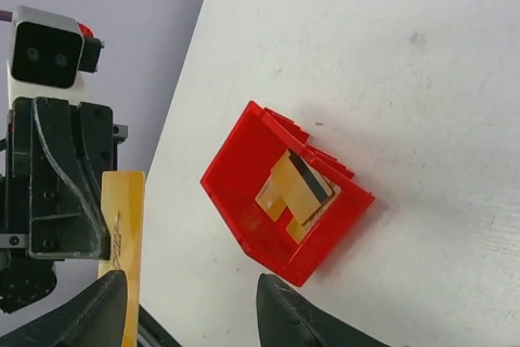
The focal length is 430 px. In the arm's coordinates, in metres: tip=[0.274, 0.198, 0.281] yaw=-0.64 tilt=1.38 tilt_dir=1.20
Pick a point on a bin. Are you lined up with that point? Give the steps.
Bin: at (258, 228)
Going straight down, the gripper lands at: (508, 339)
Gap right in the picture ≈ -0.213 m
Gap up in the picture ≈ 0.143 m
Picture right, in the arm's axes = (cos(yaw), sin(yaw)) = (cos(-0.64), sin(-0.64)) = (0.802, -0.597)
Picture up, in the arm's axes = (-sin(yaw), cos(yaw)) = (0.597, 0.802)
Move = gap right · picture right + gap up · picture up = -0.213 · (0.802, -0.597) + 0.143 · (0.597, 0.802) = (-0.085, 0.242) m
Goal = tip + move = (0.274, 0.198) + (-0.085, 0.242) = (0.189, 0.440) m
Length of the move = √((-0.085)² + 0.242²) = 0.256 m
Lined up (within 0.02 m)? 0.256 ≥ 0.02, so no
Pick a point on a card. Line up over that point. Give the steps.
Card: at (121, 258)
Going straight down, the gripper lands at: (508, 339)
Gap right in the picture ≈ -0.053 m
Gap up in the picture ≈ 0.021 m
Picture right, in the arm's axes = (cos(yaw), sin(yaw)) = (cos(-0.64), sin(-0.64)) = (0.802, -0.597)
Picture up, in the arm's axes = (-sin(yaw), cos(yaw)) = (0.597, 0.802)
Move = gap right · picture right + gap up · picture up = -0.053 · (0.802, -0.597) + 0.021 · (0.597, 0.802) = (-0.030, 0.048) m
Goal = tip + move = (0.274, 0.198) + (-0.030, 0.048) = (0.244, 0.246) m
Length of the move = √((-0.030)² + 0.048²) = 0.057 m
Lined up to begin with (within 0.02 m)? 0.057 ≥ 0.02, so no
